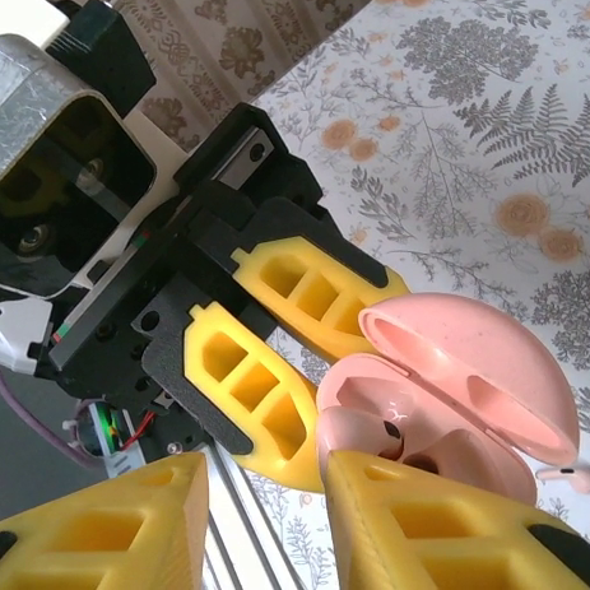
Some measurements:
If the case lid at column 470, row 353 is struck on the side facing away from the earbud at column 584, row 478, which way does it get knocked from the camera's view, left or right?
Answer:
Right
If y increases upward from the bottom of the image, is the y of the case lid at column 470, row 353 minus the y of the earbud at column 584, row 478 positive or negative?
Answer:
Positive
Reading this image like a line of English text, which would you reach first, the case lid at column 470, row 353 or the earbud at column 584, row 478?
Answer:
The case lid
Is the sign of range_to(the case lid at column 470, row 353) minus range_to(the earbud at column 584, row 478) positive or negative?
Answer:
Negative
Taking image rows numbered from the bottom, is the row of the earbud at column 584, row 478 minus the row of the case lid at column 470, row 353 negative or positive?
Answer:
Negative
